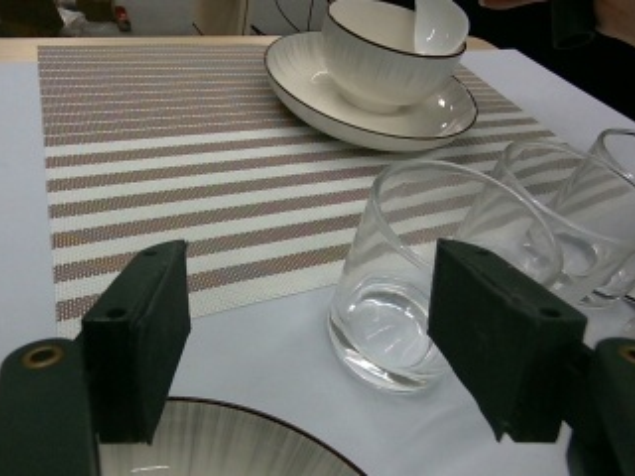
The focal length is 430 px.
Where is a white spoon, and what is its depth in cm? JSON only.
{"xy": [441, 34], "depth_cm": 36.2}
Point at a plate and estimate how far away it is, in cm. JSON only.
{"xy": [423, 125], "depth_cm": 36.7}
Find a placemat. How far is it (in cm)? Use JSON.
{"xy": [183, 159], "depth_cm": 29.2}
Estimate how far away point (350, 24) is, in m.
0.36
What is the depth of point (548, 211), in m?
0.17
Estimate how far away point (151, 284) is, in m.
0.08
